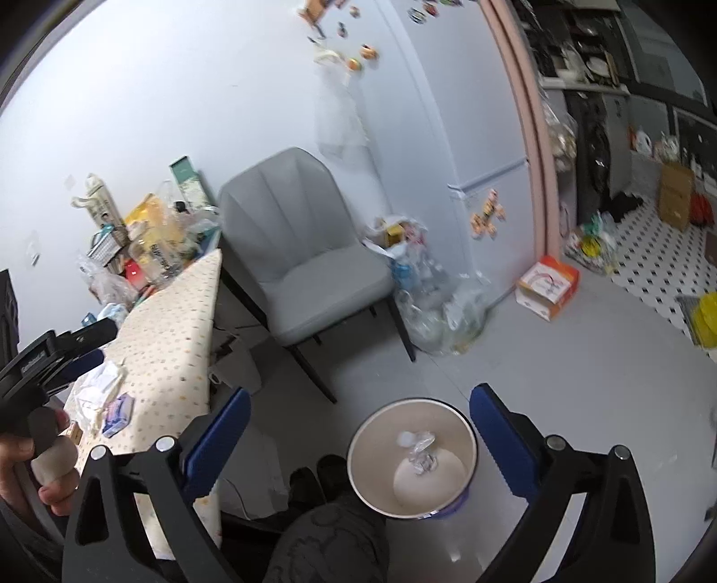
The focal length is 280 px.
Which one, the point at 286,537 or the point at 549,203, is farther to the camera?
the point at 549,203

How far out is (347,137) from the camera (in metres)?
1.05

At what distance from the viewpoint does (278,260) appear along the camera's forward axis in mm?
1085

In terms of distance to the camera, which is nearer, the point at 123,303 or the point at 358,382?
the point at 123,303

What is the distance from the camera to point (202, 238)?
96.4cm

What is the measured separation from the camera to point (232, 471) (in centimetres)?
97.2

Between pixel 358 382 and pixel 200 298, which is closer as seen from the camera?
pixel 200 298

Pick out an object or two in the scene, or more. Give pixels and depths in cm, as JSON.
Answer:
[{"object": "bin", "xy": [371, 484], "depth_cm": 50.0}, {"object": "bottle", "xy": [419, 453], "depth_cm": 61.2}]

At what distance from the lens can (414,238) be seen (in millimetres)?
1163

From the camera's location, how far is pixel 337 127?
3.326ft

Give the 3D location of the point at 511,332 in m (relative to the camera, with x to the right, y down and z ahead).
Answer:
(0.628, 0.102, 1.008)

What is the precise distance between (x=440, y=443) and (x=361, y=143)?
42.96 inches

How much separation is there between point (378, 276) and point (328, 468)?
0.65 m

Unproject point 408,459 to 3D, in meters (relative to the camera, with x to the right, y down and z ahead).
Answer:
(0.127, 0.389, 0.623)

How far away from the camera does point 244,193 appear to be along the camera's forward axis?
978 mm

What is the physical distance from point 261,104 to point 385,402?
4.356 ft

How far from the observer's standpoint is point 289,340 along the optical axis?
32.63 inches

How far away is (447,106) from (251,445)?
1486 mm
